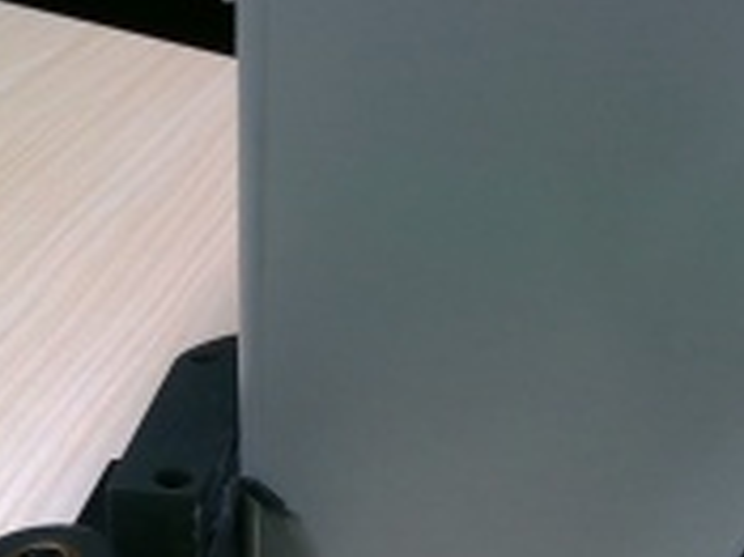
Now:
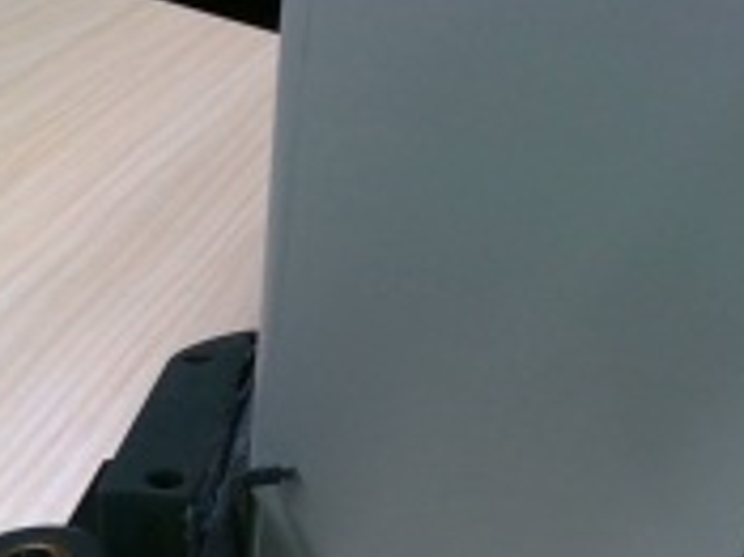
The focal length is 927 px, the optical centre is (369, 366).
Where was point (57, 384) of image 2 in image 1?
[5, 464]
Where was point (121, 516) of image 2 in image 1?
on the gripper
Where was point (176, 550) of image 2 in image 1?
on the gripper
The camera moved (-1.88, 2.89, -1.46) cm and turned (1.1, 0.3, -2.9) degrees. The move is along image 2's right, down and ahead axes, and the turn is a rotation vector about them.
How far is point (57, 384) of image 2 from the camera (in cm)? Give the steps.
In image 1: (5, 464)
Lens distortion: small
Without the rotation = (5, 464) rotated by (-1.1, -0.3, 2.9) degrees = (-6, 463)
Shift in y = 463 − 384 = 79 px
Pixels from centre = 463 − 366 = 97 px
Depth = (focal length × move down − pixels from centre × move ahead) / shift = (927 × 2.89 − 97 × (-1.46)) / 79 = (2679.03 − (-141.62)) / 79 = 2820.65 / 79 = 35.7 cm
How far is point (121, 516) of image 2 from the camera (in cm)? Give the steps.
In image 1: it moves with the camera, so can't triangulate
Depth by eye ≈ 7.6 cm
